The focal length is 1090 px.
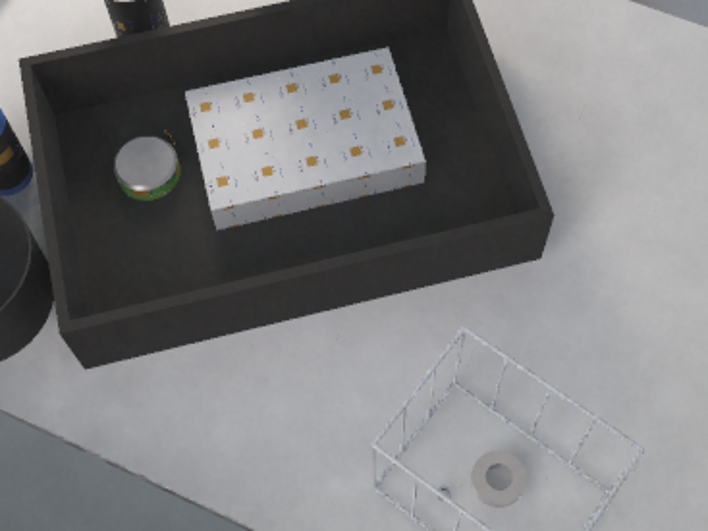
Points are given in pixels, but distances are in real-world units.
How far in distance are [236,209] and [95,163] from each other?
230 millimetres

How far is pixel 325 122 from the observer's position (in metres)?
1.44

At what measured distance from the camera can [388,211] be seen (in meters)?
1.45

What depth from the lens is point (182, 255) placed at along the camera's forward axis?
4.678ft

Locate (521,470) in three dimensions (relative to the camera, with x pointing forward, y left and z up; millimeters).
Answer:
(1276, -197, -241)

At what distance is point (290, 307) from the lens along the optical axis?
1353mm

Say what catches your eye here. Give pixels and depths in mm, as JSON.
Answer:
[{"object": "can", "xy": [147, 168], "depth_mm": 1443}]

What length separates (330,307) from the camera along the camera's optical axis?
1.39 metres

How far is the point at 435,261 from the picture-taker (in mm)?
1339

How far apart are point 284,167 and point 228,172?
7.3 centimetres

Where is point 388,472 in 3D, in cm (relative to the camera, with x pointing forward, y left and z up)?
(129.4, -4.1, -24.6)

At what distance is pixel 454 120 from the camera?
4.943ft

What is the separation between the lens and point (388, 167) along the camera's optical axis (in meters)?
1.41
